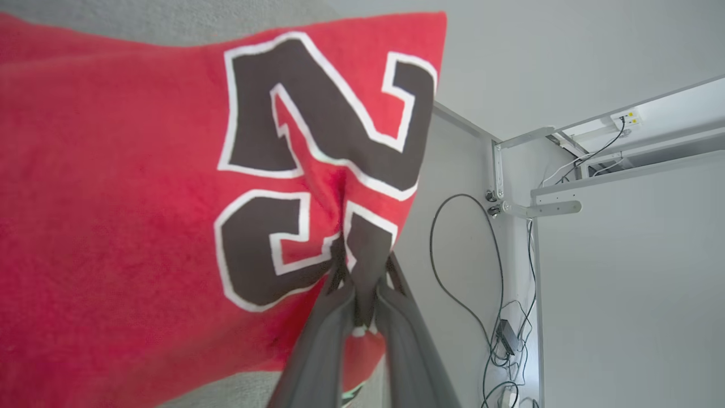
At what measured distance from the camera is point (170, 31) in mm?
184

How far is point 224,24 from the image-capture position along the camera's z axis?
213 mm

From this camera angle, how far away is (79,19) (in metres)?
0.150

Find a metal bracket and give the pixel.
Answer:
(533, 210)

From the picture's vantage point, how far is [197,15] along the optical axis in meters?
0.200

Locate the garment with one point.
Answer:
(142, 187)

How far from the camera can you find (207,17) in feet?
0.674

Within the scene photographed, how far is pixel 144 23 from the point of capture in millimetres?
173

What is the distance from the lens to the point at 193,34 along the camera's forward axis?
7.64 inches
